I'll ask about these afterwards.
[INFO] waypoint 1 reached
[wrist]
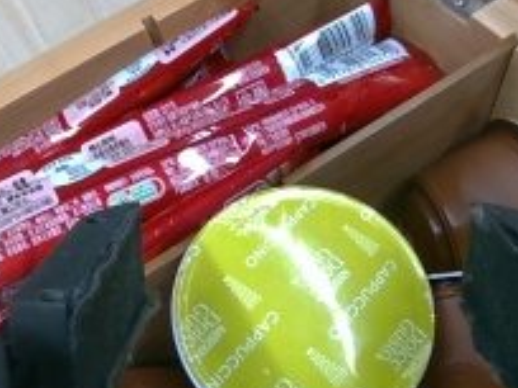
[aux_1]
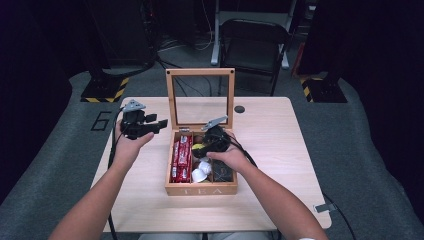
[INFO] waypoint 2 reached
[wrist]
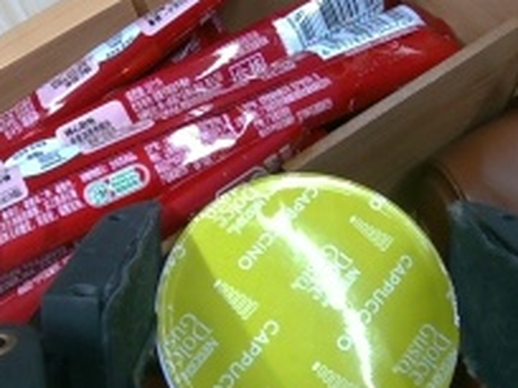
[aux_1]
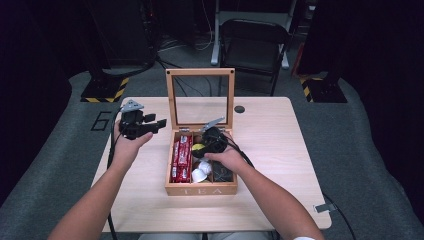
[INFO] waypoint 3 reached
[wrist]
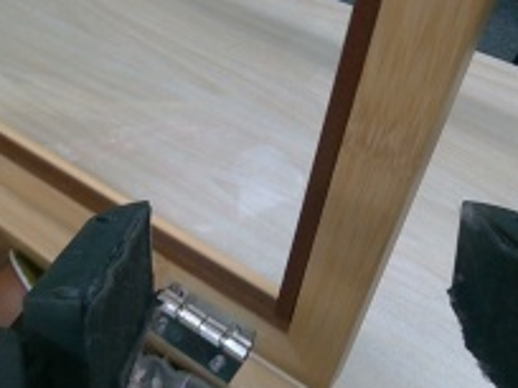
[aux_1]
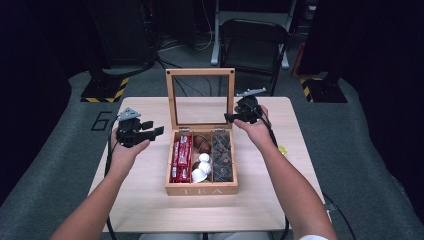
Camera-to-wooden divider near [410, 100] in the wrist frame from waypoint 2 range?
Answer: Around 11.6 centimetres
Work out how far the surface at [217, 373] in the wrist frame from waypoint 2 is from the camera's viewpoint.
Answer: Around 7.7 centimetres
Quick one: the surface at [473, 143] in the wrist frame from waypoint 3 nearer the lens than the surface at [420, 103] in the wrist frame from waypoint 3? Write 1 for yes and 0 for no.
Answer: 0
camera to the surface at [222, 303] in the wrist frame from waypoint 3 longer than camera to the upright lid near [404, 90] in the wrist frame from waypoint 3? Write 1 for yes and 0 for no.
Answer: 1
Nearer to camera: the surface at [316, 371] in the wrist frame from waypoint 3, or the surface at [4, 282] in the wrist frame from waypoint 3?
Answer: The surface at [316, 371] in the wrist frame from waypoint 3
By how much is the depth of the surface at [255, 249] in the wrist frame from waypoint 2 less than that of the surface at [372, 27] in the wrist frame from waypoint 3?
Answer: 2.5 centimetres
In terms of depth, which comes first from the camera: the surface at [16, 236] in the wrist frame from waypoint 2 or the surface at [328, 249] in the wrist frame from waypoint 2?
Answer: The surface at [328, 249] in the wrist frame from waypoint 2
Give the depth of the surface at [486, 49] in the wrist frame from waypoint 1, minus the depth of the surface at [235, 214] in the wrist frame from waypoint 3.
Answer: -2.7 centimetres
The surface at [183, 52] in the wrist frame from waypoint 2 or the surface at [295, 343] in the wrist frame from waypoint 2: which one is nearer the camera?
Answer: The surface at [295, 343] in the wrist frame from waypoint 2
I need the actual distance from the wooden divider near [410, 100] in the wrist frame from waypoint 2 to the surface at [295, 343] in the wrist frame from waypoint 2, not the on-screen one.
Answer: Around 6.1 centimetres
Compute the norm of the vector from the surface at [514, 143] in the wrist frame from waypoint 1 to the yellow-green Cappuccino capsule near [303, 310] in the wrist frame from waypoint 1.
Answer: Around 7.4 centimetres
